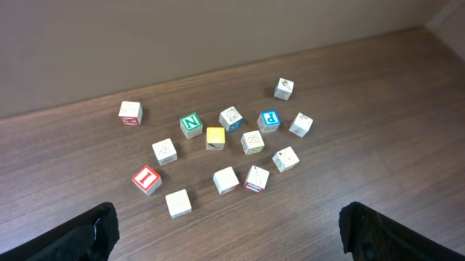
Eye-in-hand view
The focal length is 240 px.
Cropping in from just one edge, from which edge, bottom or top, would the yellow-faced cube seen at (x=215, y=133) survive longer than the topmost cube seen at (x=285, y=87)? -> top
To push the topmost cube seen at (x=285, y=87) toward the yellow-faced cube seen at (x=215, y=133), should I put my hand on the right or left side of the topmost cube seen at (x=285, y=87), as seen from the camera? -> right
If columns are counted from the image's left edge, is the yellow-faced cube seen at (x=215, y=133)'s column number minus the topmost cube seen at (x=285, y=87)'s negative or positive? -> negative
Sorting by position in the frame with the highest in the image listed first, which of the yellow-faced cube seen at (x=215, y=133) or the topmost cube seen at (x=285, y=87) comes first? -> the topmost cube
